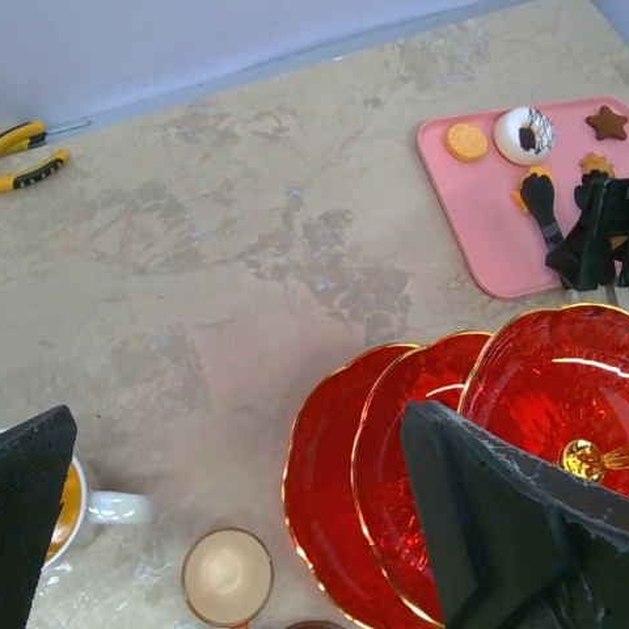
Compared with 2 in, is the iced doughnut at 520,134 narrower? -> no
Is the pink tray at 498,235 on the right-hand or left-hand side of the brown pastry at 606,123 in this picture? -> left
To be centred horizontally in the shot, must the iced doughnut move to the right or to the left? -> left
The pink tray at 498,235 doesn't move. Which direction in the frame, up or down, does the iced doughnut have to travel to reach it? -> down
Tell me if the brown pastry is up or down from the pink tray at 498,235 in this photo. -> up
